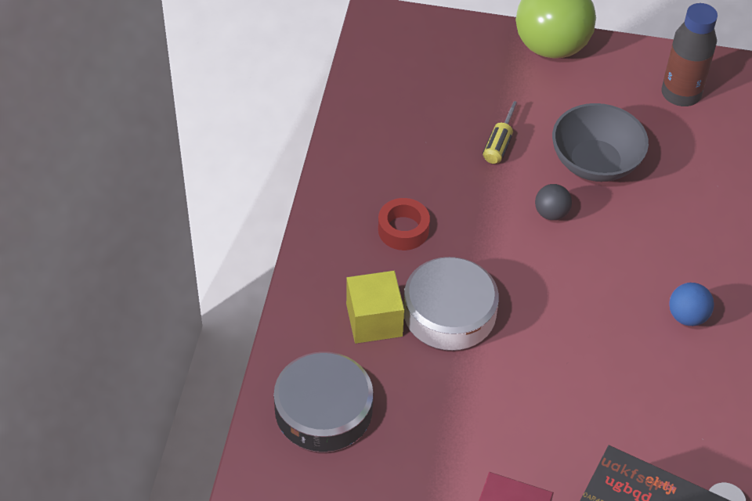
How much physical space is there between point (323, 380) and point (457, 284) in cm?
15.8

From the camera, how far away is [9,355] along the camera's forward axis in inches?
54.56

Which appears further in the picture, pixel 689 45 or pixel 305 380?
pixel 689 45

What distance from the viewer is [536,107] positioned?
1545 mm

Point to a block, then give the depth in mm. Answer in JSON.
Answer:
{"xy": [374, 307], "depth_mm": 1335}

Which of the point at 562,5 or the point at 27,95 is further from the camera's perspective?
the point at 562,5

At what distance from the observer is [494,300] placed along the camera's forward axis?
1354 millimetres

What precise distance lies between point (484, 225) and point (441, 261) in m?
0.09

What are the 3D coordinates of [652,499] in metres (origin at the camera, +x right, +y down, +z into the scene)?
(0.222, 0.199, 1.210)

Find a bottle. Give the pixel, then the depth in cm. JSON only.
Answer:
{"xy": [691, 56], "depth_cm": 149.4}

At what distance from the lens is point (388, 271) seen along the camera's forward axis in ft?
4.64

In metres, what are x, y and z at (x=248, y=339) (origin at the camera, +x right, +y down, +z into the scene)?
(-0.187, 0.131, 2.227)

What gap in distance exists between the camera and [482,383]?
134.1 cm

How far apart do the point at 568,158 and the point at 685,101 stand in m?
0.15

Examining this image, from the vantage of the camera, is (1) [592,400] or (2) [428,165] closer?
(1) [592,400]

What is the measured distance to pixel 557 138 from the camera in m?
1.49

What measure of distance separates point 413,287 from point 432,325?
43 mm

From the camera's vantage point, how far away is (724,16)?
2.66 metres

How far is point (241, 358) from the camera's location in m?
2.21
